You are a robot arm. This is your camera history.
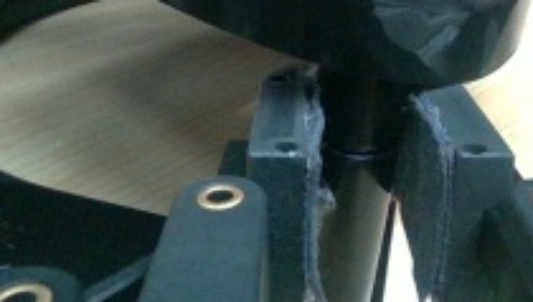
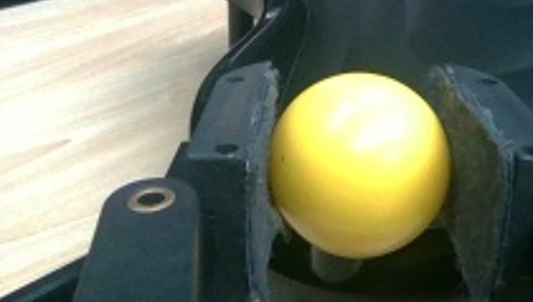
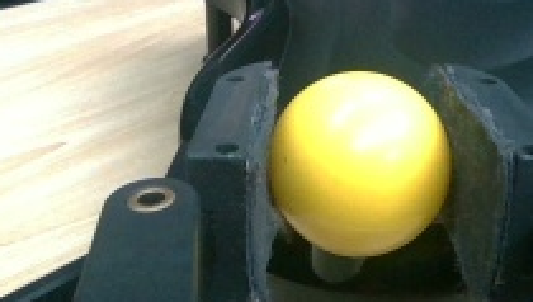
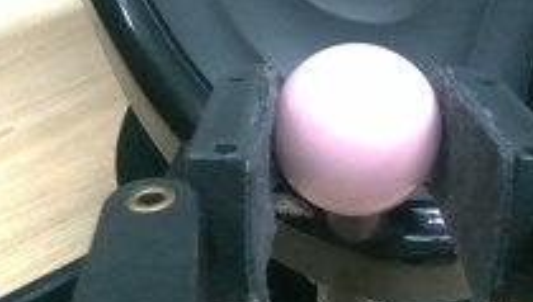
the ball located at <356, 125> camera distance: 87 millimeters
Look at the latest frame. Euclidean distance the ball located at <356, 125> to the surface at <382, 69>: 12 millimeters
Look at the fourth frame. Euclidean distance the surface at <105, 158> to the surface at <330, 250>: 215 millimeters
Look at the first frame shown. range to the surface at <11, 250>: 159 millimeters
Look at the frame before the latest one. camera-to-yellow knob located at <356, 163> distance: 84 millimeters
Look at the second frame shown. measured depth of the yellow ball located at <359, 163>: 83 millimeters
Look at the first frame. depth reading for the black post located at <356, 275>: 112 millimeters
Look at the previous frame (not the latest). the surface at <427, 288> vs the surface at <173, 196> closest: The surface at <173, 196>
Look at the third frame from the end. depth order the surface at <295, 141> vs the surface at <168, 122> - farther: The surface at <168, 122>
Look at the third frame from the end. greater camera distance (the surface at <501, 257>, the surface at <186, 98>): The surface at <186, 98>
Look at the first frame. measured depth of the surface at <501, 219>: 73 millimeters
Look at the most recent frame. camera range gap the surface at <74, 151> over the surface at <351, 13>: 129 millimeters
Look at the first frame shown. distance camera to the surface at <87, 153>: 208 millimeters
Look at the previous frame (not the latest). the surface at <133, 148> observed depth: 304 millimeters
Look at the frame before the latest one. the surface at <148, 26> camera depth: 415 millimeters
